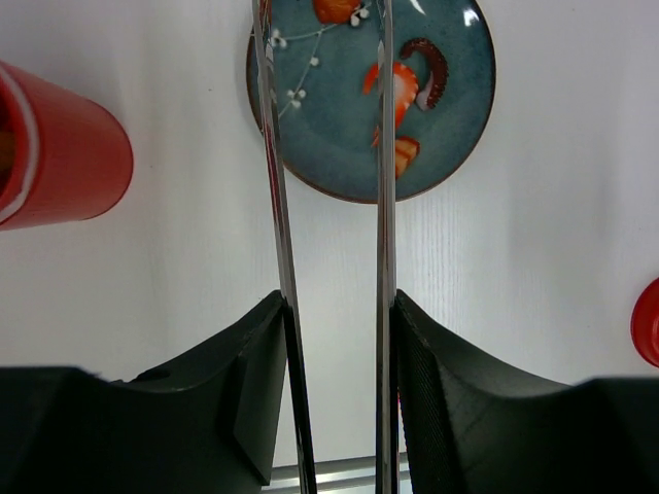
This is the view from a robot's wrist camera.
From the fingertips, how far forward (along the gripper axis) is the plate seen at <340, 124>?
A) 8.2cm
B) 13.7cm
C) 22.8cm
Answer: C
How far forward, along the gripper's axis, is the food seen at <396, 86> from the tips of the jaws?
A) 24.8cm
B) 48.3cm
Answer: A
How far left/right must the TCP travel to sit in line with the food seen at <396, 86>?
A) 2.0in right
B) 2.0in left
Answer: A
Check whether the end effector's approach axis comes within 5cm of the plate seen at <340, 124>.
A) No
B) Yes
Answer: A
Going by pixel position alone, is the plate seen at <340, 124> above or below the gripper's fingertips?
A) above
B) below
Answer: A
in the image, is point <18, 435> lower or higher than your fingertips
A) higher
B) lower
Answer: B
